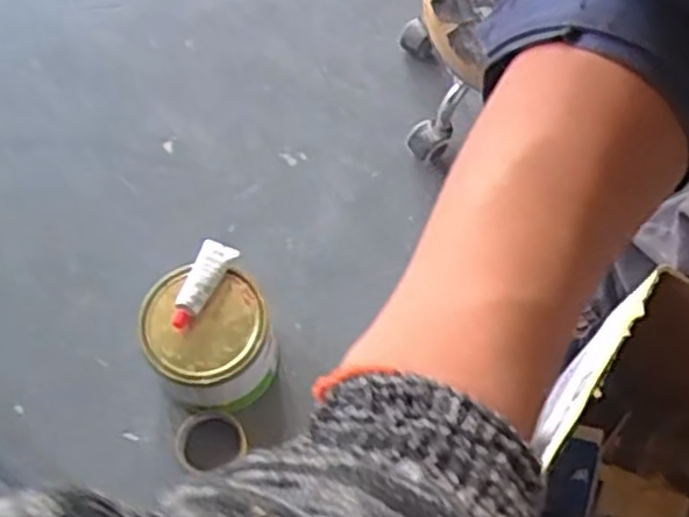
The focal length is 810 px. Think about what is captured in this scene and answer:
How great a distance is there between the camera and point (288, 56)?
1.37 metres

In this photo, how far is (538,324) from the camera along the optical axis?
0.23 metres

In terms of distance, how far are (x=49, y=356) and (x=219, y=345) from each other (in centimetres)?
30.0

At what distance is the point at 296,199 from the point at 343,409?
3.333 feet

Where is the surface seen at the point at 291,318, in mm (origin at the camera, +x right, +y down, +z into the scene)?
(-74, 83, 1125)

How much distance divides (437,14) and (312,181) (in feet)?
0.99

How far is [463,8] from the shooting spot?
113.1 centimetres

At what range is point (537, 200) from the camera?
25.1cm

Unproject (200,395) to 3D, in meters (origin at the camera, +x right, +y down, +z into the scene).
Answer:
(-0.184, 0.175, 1.033)

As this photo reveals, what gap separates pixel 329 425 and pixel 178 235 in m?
1.03

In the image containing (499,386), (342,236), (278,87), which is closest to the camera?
(499,386)

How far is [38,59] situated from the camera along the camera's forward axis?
134.8cm

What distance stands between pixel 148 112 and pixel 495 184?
1142 millimetres

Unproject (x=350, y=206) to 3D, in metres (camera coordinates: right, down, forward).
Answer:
(0.010, -0.078, 1.217)

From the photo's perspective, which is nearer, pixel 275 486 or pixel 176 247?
pixel 275 486

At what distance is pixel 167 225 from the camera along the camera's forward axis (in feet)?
3.98

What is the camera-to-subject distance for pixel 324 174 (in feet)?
4.05

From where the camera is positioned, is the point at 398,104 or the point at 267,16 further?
the point at 267,16

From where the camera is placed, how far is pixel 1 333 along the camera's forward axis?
1142 millimetres

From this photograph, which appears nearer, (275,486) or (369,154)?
(275,486)

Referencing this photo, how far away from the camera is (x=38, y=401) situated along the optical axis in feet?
3.59

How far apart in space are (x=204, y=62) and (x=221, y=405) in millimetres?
611

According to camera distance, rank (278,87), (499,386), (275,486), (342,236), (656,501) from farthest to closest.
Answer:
(278,87) → (342,236) → (656,501) → (499,386) → (275,486)
